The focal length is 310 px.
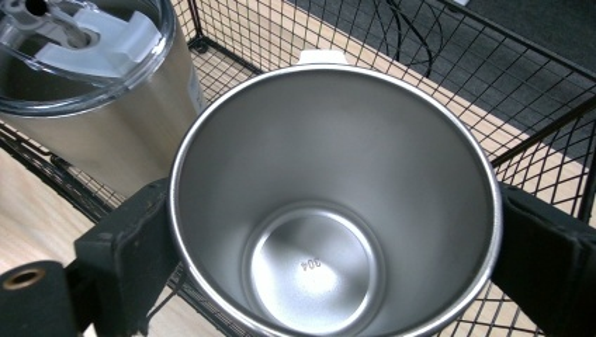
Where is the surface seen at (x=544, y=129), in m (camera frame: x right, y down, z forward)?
(0.161, -0.025, 0.197)

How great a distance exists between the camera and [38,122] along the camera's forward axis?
0.11 meters

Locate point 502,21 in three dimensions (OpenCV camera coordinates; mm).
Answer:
(968, -693, 1431)

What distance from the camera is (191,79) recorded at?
155mm

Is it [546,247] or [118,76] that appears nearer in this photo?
[546,247]

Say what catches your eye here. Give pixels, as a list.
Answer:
- open steel cup (331,204)

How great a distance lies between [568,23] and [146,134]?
80.49 inches

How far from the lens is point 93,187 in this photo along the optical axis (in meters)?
0.27

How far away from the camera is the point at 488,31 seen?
4.550 feet

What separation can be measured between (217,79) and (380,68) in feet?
0.64

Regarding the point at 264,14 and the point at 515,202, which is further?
the point at 264,14

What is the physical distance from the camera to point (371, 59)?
0.38m

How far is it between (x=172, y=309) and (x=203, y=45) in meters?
0.28

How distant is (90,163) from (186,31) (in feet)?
0.86

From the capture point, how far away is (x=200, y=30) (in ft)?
1.13

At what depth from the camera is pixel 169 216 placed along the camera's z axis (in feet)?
0.24

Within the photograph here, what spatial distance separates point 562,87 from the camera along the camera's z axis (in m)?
1.31

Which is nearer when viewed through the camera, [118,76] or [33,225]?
[118,76]
